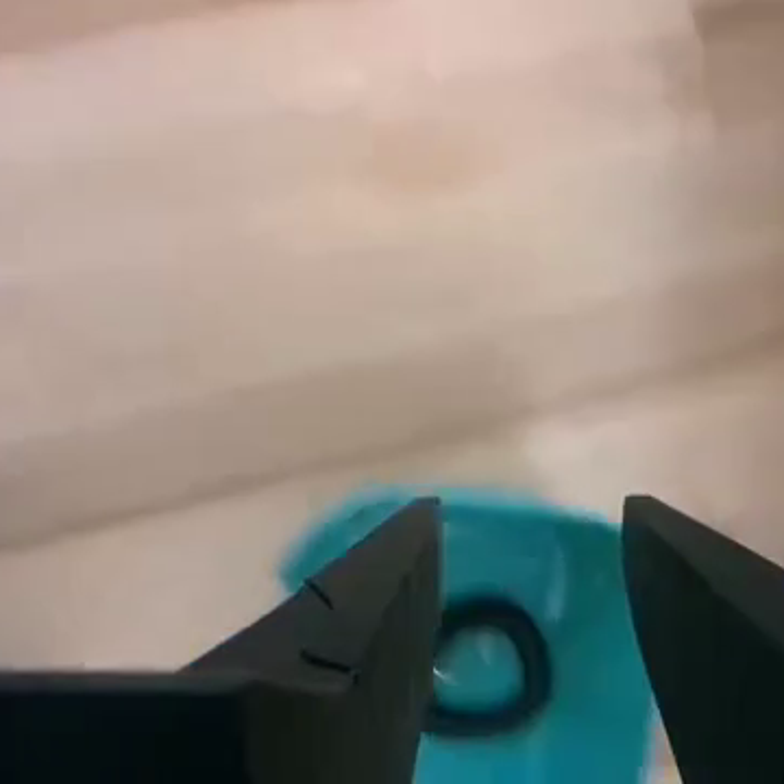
jaw tips to the small teal dish at [521, 560] forward along the tool axis (cm)	10.8
